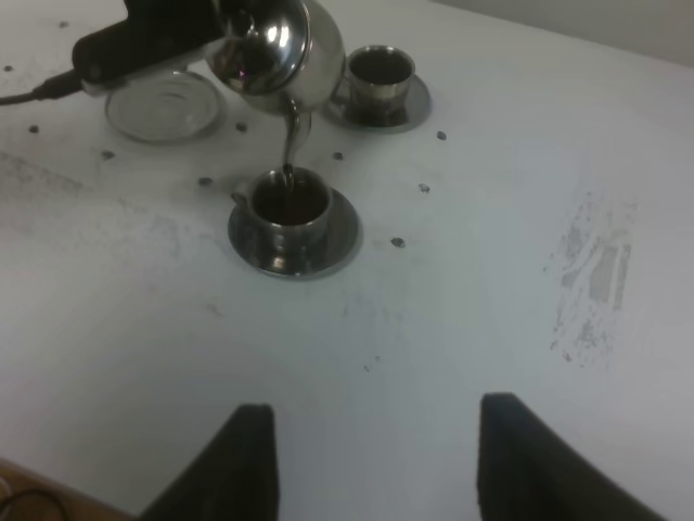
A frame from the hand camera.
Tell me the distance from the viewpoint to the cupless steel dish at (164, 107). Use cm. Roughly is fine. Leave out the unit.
56

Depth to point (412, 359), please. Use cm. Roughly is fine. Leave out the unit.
42

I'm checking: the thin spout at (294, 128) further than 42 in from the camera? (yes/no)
No.

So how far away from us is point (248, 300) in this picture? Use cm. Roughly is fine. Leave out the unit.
44

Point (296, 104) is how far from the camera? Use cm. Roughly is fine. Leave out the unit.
40

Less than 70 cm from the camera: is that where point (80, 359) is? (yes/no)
Yes.

